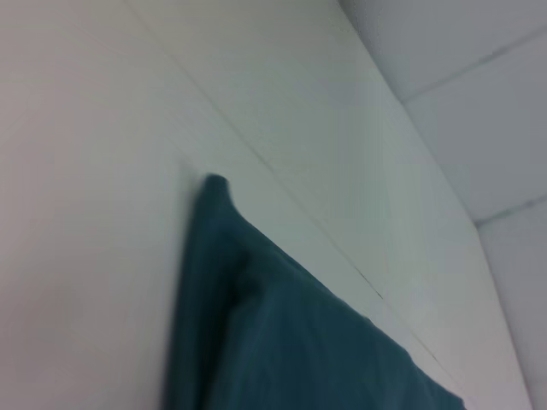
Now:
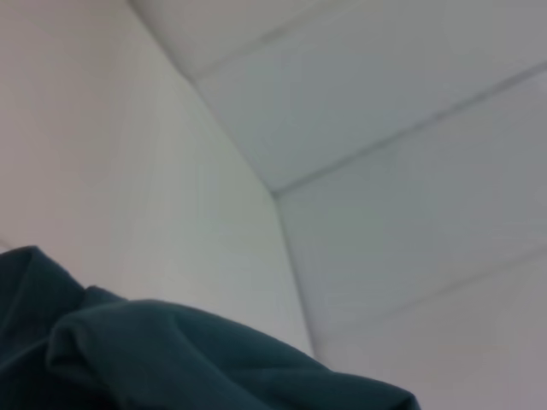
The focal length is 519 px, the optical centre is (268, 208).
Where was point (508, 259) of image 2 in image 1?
out of view
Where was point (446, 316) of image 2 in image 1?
out of view
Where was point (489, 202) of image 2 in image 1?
out of view
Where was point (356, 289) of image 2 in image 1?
out of view
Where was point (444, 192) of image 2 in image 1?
out of view
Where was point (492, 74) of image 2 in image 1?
out of view
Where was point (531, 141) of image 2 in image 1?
out of view
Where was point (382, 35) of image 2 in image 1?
out of view
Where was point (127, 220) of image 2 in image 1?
[385, 225]
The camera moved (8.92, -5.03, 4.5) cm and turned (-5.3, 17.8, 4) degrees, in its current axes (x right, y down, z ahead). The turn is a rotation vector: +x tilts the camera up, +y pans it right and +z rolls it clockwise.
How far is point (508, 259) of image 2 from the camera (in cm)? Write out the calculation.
Match in image 1: out of view, so can't triangulate
Estimated depth ~ 89.9 cm
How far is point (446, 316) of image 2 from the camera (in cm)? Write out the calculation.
Match in image 1: out of view, so can't triangulate
Estimated depth ~ 89.9 cm
